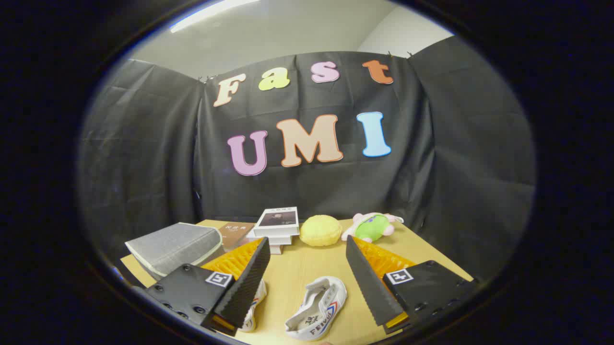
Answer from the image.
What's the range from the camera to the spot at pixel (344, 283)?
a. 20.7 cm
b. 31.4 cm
b
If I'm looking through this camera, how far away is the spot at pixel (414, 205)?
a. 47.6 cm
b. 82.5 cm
b
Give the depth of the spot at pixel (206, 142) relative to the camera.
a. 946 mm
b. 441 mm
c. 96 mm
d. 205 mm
a
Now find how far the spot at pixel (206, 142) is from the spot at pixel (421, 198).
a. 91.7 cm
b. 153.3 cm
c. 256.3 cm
b
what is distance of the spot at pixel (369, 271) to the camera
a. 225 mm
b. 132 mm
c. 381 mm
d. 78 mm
d
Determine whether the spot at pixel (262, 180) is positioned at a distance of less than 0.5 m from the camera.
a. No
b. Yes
a
